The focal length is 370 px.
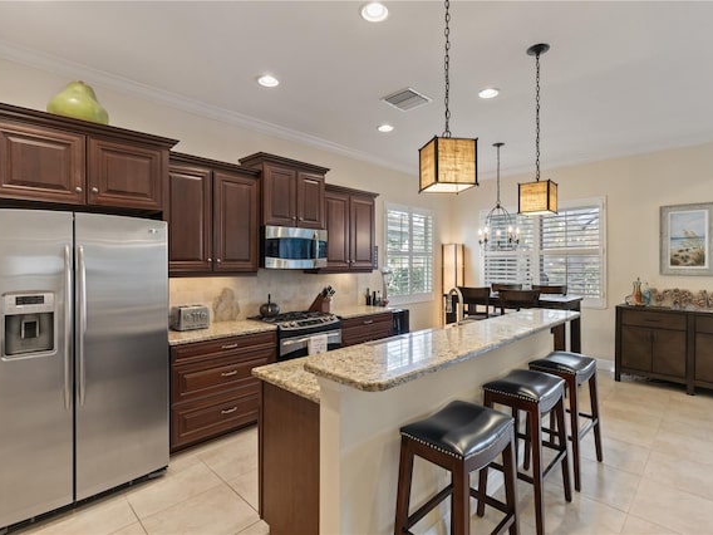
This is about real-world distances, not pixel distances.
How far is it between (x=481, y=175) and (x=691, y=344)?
365 cm

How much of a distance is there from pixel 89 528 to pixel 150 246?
66.2 inches

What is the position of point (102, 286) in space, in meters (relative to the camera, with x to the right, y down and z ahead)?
(-1.58, 0.12, 2.38)

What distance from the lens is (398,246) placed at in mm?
5834

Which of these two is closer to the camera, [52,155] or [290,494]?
[290,494]

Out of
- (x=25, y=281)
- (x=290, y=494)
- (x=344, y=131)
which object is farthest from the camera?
(x=344, y=131)

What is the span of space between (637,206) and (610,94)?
215 cm

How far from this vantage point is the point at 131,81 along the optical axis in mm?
3190

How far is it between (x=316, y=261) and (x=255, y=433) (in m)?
1.80

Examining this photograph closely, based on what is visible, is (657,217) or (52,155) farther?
(657,217)

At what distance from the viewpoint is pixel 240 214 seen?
3631 mm

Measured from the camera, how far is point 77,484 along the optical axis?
2.31 meters

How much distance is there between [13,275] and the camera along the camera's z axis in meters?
2.10

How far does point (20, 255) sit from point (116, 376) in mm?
888

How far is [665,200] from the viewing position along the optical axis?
15.2ft

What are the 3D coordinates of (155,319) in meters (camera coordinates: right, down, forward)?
(-1.38, 0.36, 2.60)

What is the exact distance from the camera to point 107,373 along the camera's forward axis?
241 centimetres

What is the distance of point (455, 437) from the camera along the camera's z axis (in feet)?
4.98

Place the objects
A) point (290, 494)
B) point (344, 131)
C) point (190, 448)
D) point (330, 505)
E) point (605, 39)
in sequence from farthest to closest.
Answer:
point (344, 131)
point (190, 448)
point (605, 39)
point (290, 494)
point (330, 505)

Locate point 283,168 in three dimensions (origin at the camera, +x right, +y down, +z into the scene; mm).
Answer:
(-752, -1014, 3858)

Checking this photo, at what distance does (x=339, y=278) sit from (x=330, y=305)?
39cm

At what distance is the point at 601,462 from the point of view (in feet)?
8.91

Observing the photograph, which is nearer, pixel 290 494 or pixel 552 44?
pixel 290 494
